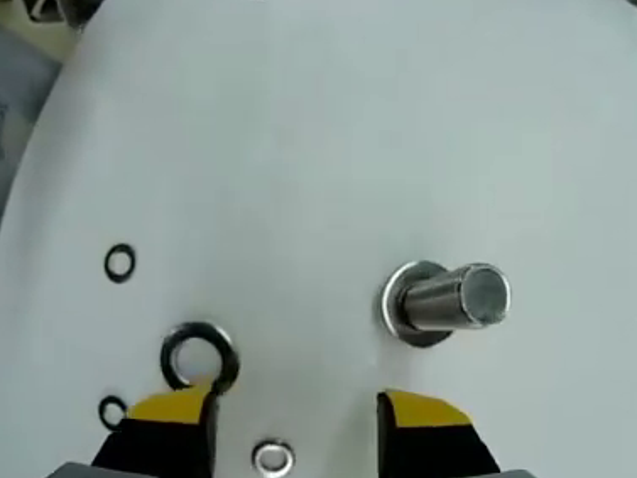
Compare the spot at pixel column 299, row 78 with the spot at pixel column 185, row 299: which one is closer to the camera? the spot at pixel column 185, row 299
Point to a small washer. column 271, row 460
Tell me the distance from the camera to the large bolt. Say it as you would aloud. one hundred two millimetres
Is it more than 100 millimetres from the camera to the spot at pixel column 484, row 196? yes
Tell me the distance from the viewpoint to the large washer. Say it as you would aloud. one hundred forty-seven millimetres
